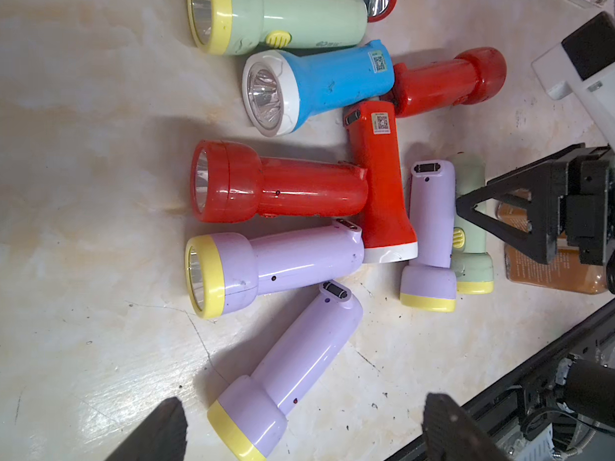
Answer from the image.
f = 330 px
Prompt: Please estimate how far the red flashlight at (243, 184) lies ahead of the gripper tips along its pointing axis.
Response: 11.5 cm.

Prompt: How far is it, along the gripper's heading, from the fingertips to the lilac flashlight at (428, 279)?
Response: 16.4 cm.

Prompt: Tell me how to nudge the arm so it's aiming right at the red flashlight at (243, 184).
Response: Left 3.2 cm, then up 2.6 cm.

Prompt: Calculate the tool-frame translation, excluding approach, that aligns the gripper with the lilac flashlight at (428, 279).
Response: Right 10.4 cm, then down 6.8 cm.

